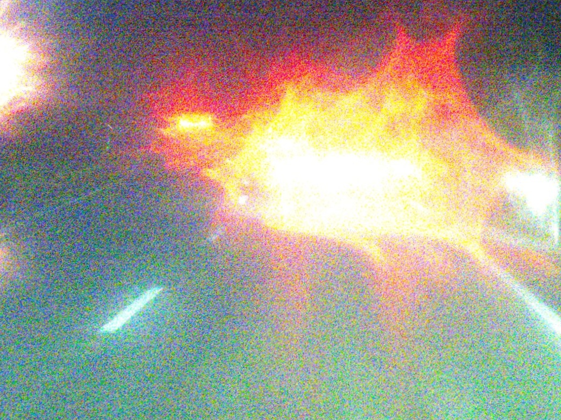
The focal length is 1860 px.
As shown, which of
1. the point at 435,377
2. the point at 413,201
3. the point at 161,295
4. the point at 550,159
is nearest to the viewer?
the point at 435,377

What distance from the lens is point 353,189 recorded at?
2664 cm

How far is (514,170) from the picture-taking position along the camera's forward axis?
25.3 meters

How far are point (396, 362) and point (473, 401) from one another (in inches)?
78.9

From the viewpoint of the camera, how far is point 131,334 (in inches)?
574

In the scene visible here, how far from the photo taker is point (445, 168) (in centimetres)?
2669

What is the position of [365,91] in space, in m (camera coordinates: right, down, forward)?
(1.22, -1.69, 26.50)

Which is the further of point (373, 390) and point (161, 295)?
point (161, 295)

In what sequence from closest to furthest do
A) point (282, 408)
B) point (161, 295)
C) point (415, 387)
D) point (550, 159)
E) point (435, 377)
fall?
point (282, 408) < point (415, 387) < point (435, 377) < point (161, 295) < point (550, 159)

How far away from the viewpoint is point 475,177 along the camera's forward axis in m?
26.6

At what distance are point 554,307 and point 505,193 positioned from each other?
29.8 feet

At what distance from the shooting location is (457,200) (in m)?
26.6

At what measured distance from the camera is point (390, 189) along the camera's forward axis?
26643 mm

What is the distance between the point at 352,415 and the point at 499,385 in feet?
5.33

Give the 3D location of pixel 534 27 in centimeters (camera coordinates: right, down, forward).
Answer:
(733, -525, 5320)

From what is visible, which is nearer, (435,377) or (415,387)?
(415,387)

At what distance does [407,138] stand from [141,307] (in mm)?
11085

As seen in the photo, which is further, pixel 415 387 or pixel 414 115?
pixel 414 115

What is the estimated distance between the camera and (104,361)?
487 inches

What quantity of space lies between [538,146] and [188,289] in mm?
8629

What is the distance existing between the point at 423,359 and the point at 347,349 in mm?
643

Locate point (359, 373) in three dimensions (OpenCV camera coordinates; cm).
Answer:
(51, 105, 1202)

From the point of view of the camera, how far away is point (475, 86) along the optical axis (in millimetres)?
61562
